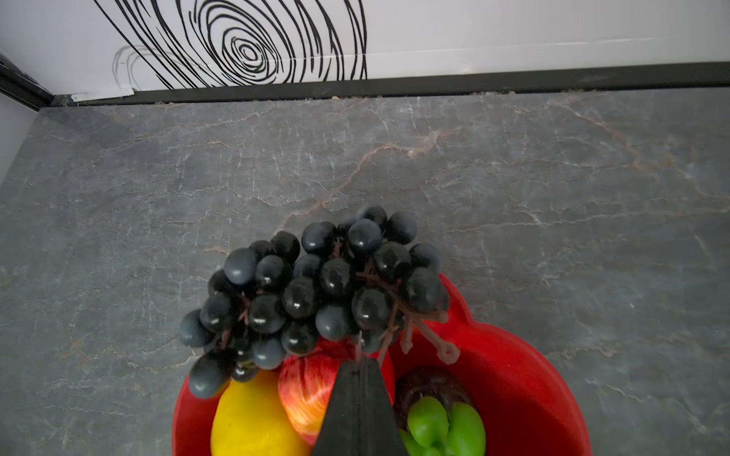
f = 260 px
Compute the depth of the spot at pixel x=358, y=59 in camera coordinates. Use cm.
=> 29.1 centimetres
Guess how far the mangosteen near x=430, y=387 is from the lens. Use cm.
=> 15.0 centimetres
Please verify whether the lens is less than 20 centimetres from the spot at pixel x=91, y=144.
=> no
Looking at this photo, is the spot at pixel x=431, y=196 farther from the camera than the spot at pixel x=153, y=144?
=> no
